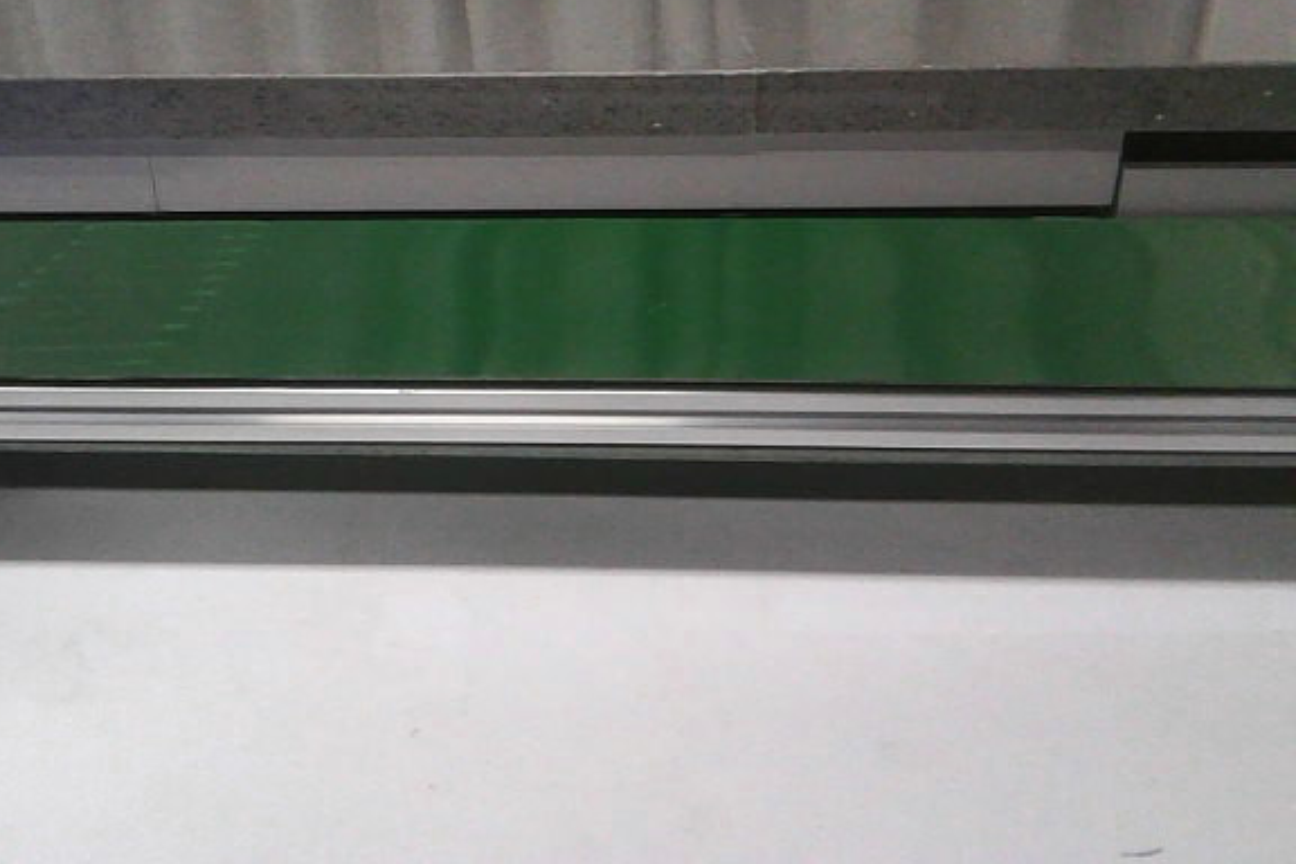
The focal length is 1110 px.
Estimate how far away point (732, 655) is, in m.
0.339
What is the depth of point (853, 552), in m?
0.383
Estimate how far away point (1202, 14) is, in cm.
121.5
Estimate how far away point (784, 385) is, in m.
0.353
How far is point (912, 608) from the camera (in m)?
0.356
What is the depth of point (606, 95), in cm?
65.0
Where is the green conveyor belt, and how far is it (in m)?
(815, 300), 0.405 m
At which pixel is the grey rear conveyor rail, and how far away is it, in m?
(1213, 174), 0.669 m
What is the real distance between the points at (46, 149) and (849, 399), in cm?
56.0
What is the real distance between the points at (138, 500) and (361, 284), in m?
0.116
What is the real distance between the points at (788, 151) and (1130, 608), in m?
0.379
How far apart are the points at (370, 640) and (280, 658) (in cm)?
2.8
